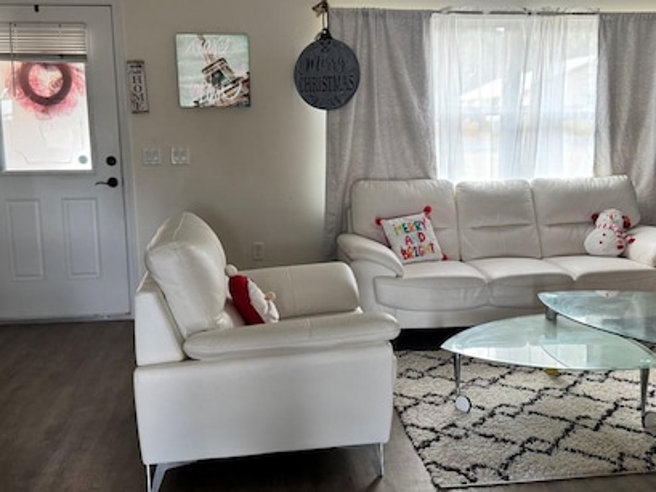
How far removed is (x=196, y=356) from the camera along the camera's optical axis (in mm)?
2337

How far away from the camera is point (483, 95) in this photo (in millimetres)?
4636

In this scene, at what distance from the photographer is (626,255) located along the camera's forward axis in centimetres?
438

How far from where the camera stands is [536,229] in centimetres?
453

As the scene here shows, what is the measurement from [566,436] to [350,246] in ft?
5.63

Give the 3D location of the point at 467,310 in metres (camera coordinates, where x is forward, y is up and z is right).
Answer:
(3.94, -0.37, 0.80)

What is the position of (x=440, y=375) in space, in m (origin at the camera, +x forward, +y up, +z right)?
(3.48, -0.66, 0.57)

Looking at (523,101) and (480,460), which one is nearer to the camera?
(480,460)

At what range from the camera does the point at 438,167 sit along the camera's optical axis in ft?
15.4

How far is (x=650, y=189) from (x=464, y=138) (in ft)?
4.51

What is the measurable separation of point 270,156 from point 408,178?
0.93m

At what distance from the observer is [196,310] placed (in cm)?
238

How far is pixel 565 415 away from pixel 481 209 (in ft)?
5.96

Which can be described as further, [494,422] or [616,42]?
[616,42]

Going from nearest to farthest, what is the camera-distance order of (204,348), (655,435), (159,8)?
(204,348), (655,435), (159,8)

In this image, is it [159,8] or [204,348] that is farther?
[159,8]

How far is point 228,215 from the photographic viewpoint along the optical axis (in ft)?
15.2

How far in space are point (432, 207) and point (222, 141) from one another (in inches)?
57.0

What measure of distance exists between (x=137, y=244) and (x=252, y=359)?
8.15 feet

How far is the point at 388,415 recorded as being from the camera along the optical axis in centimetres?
247

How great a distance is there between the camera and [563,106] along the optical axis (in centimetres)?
470

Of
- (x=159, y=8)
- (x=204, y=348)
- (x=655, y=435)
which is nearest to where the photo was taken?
(x=204, y=348)

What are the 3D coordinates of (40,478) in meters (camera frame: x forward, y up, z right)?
(2.56, -0.85, -1.05)
